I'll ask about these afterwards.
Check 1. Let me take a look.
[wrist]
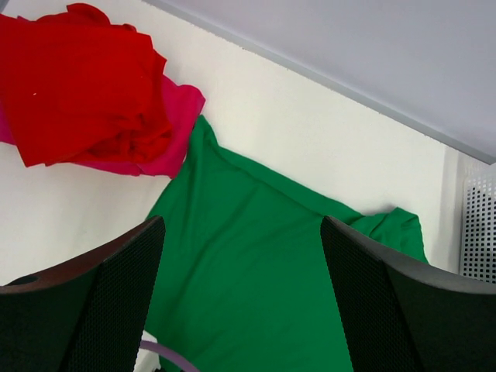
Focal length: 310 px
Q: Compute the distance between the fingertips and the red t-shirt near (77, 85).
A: Roughly 35.0 centimeters.
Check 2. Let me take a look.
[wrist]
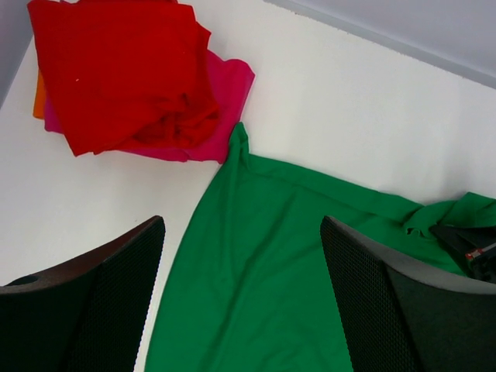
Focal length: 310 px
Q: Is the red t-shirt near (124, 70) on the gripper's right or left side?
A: Left, that's it.
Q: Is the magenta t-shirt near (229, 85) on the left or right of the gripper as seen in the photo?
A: Left for the magenta t-shirt near (229, 85).
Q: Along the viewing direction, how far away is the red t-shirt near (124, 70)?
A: The red t-shirt near (124, 70) sits about 35.8 centimeters away.
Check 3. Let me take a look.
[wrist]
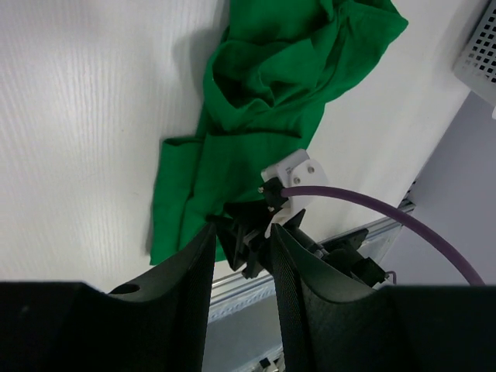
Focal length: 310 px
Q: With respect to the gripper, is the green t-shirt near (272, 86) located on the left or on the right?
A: Should be right.
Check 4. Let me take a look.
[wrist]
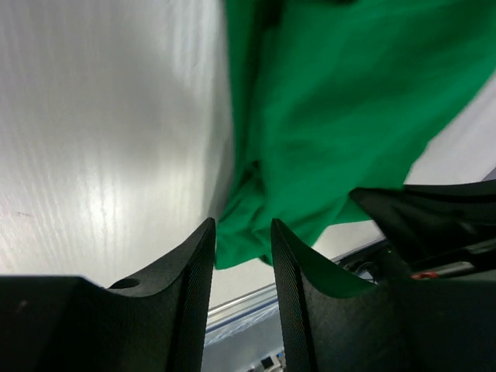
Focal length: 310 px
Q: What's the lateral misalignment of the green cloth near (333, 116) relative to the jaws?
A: 4.5 centimeters right.
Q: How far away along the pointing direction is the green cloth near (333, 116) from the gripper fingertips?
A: That'd be 4.0 centimeters.
